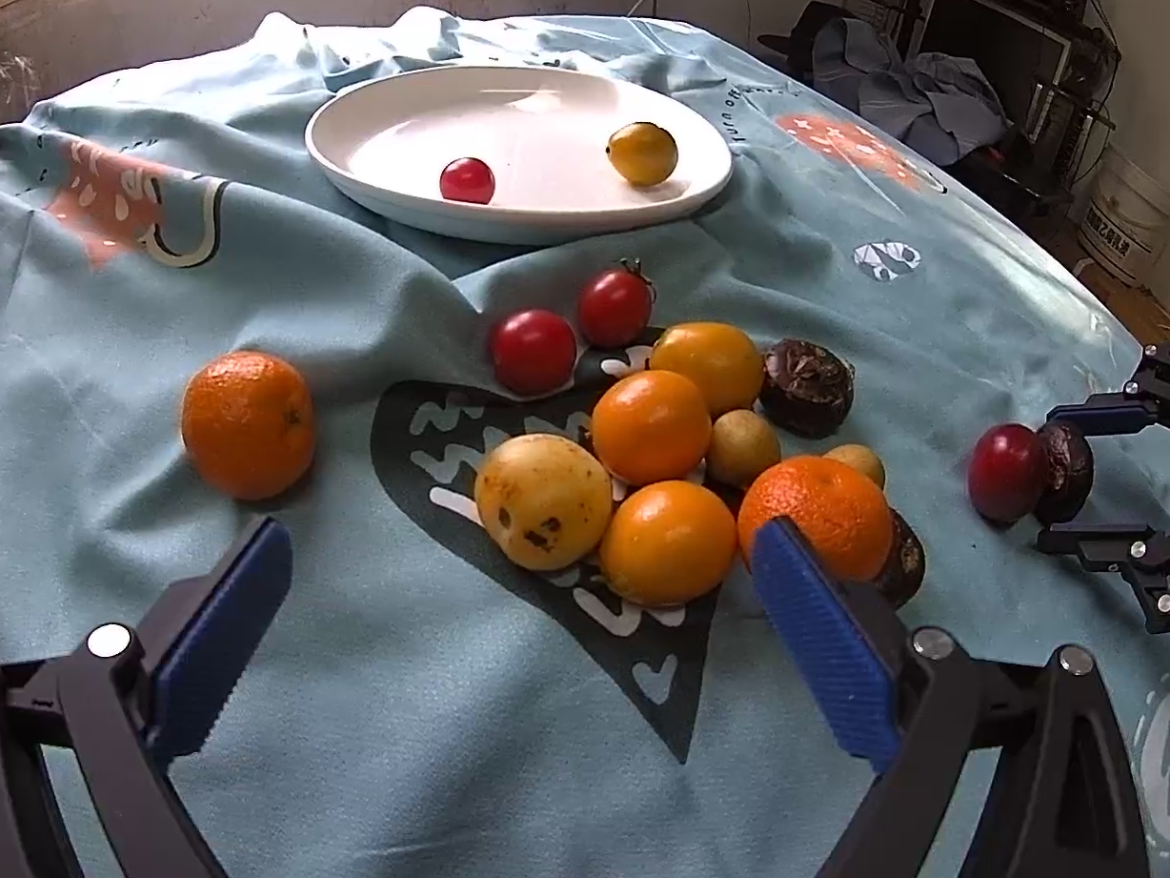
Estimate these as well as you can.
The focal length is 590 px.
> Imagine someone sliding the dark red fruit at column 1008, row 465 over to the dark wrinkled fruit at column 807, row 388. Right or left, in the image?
Left.
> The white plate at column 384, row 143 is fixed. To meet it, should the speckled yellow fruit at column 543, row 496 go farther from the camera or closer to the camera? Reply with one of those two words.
Farther.
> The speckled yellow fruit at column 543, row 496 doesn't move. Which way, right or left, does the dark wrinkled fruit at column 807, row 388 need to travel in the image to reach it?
Left.
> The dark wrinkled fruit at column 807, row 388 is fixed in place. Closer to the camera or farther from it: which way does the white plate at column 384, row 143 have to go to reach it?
Closer.
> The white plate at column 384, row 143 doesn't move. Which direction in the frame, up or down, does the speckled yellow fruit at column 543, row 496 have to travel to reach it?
Up.
